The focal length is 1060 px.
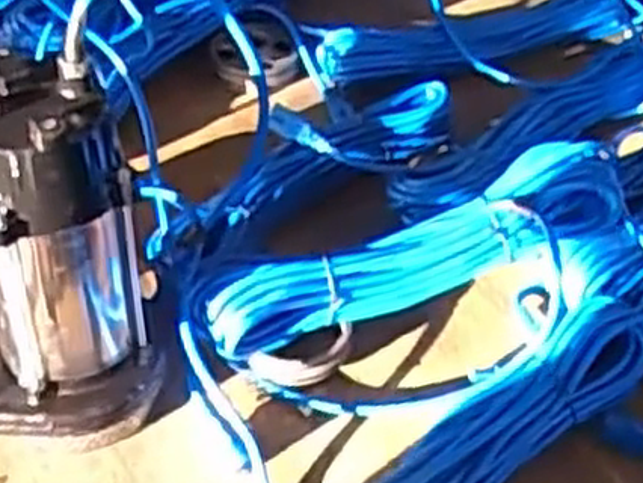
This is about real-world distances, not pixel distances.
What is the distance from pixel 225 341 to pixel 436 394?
16.4 cm

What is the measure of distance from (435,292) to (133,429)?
0.248 metres

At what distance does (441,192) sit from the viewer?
0.904 metres

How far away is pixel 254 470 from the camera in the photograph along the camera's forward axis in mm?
738

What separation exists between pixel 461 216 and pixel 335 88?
12.06 inches

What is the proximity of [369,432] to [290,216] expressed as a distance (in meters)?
0.219

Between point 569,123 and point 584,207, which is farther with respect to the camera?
point 569,123

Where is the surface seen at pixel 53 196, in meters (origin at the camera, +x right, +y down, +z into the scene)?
(-0.148, -0.025, 0.607)

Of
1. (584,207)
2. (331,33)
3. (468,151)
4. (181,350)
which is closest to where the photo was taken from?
(181,350)

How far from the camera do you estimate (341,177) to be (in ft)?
3.029

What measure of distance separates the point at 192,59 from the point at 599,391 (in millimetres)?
579

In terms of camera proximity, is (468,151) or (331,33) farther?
(331,33)

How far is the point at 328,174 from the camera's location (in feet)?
3.068

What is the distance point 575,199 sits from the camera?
2.769 feet

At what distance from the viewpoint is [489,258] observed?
32.54 inches

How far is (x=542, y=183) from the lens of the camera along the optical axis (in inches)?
33.01

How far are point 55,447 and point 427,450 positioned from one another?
26.3cm

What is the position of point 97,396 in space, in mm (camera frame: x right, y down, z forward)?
(-147, 103, 714)

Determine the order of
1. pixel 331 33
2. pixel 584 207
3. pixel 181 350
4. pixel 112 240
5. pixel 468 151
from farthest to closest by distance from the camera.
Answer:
1. pixel 331 33
2. pixel 468 151
3. pixel 584 207
4. pixel 181 350
5. pixel 112 240

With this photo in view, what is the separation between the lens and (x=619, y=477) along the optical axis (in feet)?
2.468

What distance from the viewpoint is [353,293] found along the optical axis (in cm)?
79.5

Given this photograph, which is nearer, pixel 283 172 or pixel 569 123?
pixel 283 172

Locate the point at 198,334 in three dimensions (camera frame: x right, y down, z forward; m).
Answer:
(-0.087, 0.067, 0.769)
